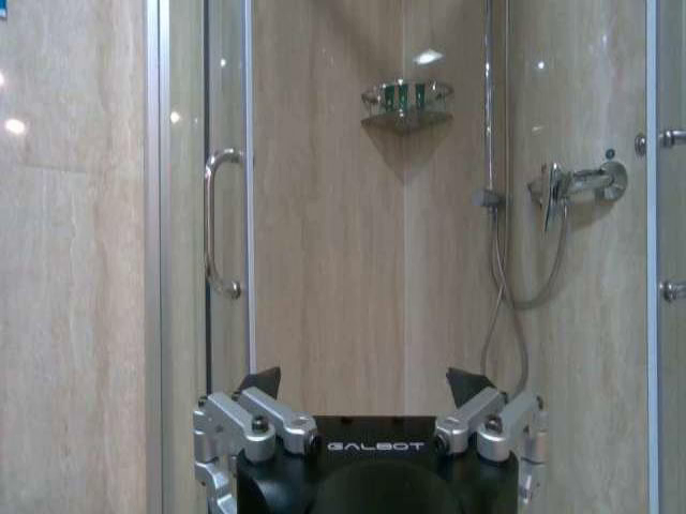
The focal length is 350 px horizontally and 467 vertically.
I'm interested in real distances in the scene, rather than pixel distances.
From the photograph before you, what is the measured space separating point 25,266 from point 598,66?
1.314m

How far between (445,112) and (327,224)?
0.488m

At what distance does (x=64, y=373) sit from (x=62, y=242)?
20.3 cm

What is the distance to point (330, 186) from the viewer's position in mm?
1128

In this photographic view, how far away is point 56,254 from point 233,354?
49.1 centimetres

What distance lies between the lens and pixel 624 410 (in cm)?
79.7

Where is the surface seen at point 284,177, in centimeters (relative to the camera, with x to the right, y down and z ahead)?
(-18.1, -18.8, 102.7)

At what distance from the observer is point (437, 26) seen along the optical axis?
3.974 ft

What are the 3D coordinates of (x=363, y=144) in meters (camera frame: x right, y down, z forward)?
(0.062, -0.309, 1.212)

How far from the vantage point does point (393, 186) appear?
1295mm

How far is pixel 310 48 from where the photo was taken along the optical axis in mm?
1082

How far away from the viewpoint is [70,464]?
2.373 ft

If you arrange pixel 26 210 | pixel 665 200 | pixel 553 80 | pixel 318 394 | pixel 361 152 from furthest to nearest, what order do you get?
pixel 361 152 → pixel 318 394 → pixel 553 80 → pixel 26 210 → pixel 665 200

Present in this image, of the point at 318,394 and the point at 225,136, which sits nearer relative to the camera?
the point at 225,136

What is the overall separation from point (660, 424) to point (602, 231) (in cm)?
51.2

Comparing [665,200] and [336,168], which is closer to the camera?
[665,200]

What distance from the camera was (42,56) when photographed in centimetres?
70.4

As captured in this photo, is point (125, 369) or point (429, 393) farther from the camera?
point (429, 393)

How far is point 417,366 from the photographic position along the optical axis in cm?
125.3

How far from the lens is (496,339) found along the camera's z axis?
1033 mm

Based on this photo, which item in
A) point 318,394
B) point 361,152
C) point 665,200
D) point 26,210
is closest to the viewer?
point 665,200

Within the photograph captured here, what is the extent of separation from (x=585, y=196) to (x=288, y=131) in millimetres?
805

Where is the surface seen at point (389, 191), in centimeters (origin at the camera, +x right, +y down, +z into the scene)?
(16.1, -19.7, 128.4)
